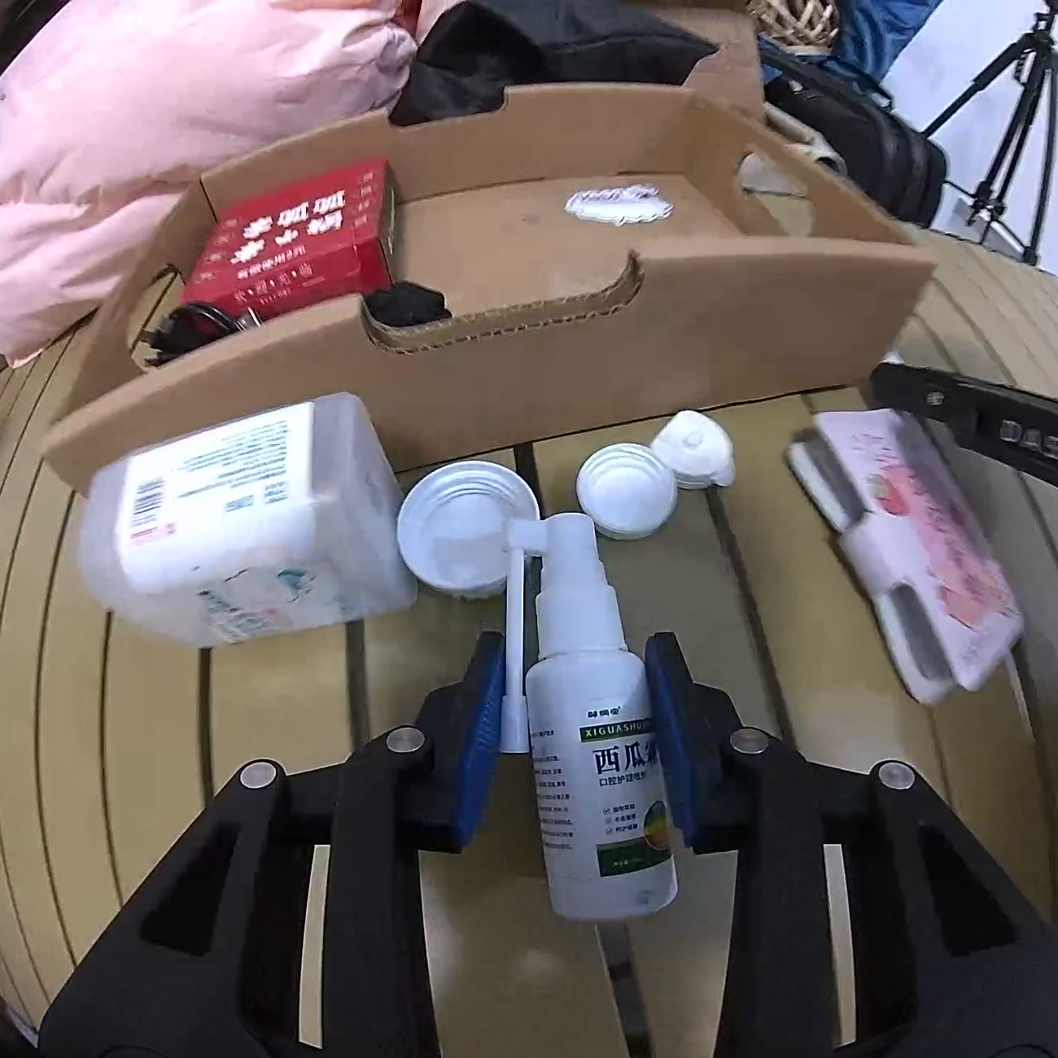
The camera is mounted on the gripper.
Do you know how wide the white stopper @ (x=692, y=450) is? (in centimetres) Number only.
2.8

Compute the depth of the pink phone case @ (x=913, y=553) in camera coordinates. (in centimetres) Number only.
13.1

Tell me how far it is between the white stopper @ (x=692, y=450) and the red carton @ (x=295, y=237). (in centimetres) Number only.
20.4

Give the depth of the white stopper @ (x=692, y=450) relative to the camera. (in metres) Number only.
0.158

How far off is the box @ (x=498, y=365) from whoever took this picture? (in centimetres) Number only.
13.1

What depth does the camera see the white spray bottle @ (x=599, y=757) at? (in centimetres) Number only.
9.3

